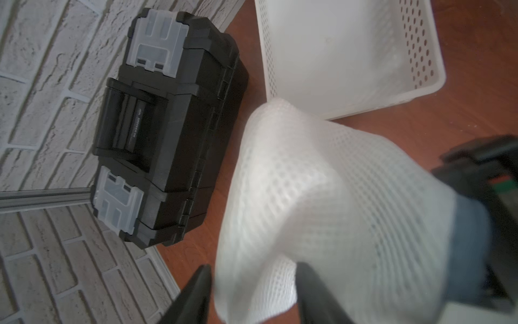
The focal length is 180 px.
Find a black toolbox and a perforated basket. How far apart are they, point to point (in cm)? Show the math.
Black toolbox: pixel (170, 108), depth ≈ 33.0 cm
Perforated basket: pixel (351, 55), depth ≈ 36.8 cm
Gap across the image ≈ 36.7 cm
Depth gap = 36.8 - 33.0 = 3.8 cm
Total distance = √(gap across the image² + depth gap²) = √(36.7² + 3.8²) = 36.9 cm
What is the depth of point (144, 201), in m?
0.351
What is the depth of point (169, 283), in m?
0.564
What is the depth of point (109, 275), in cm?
47.5
